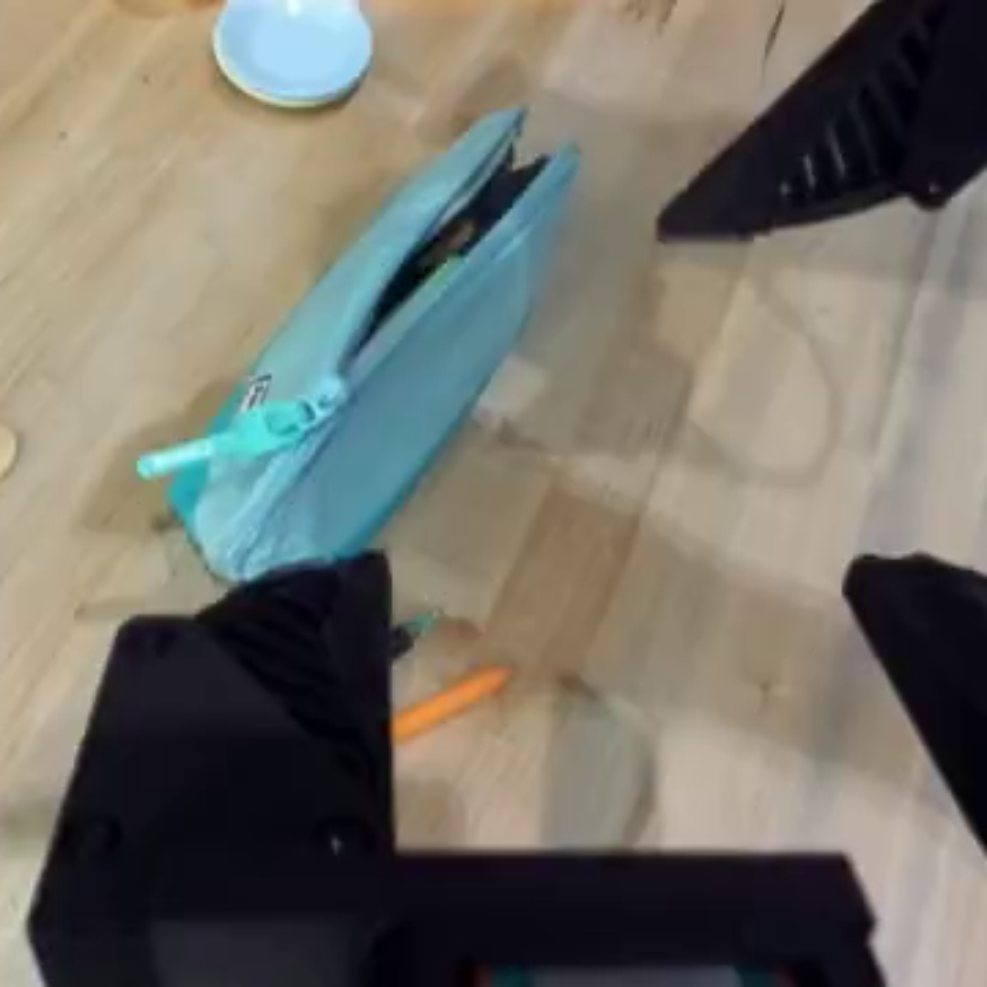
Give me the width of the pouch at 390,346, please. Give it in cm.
8.3 cm

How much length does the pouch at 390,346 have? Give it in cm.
21.9 cm

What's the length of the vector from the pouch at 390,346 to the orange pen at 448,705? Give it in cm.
14.4 cm

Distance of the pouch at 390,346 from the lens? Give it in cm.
35.6 cm

